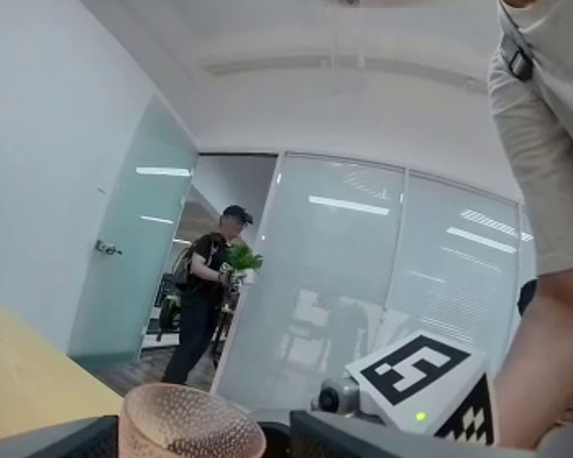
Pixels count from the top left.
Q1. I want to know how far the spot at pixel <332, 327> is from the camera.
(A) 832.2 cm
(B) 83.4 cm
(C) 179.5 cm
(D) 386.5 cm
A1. (C)

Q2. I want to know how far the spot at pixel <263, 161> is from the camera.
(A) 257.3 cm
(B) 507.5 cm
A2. (A)

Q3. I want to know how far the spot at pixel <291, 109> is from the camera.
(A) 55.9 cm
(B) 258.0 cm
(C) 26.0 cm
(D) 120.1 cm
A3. (B)

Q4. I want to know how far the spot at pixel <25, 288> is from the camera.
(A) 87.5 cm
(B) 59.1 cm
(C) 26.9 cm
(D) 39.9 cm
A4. (A)

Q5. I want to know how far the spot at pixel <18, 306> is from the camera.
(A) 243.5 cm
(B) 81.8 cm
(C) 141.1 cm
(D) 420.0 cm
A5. (B)

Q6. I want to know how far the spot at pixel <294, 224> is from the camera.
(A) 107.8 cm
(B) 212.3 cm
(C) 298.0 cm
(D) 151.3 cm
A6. (B)

